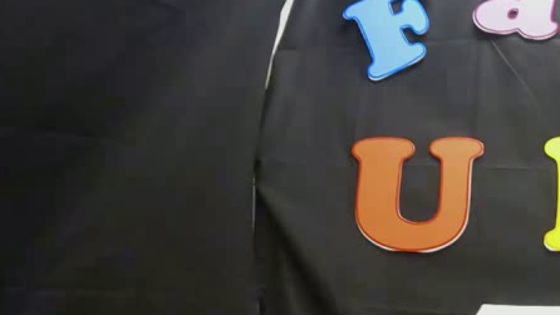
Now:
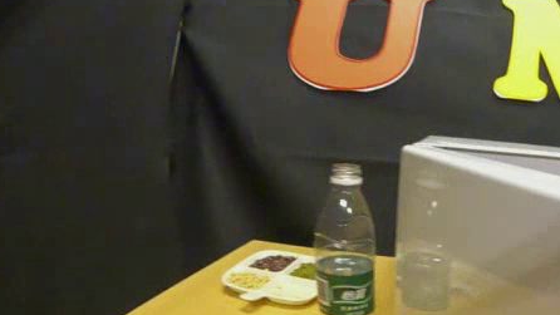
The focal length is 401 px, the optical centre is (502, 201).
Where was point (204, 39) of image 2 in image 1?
[276, 197]
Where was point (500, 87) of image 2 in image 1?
[550, 240]
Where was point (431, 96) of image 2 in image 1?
[488, 252]
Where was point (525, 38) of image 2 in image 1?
out of view
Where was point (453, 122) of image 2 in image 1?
[512, 277]
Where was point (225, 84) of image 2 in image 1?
[300, 242]
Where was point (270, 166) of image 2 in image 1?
out of view
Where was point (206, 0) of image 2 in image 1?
[270, 159]
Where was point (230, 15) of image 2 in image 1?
[295, 175]
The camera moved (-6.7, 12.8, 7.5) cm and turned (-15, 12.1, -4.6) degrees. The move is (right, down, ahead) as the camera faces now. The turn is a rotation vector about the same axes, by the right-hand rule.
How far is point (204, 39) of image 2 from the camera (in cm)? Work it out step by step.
In image 1: (276, 197)
Lens distortion: too large to triangulate
Depth: about 62.0 cm
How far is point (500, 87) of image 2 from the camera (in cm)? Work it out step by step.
In image 1: (550, 240)
Lens distortion: too large to triangulate
Depth: about 80.1 cm
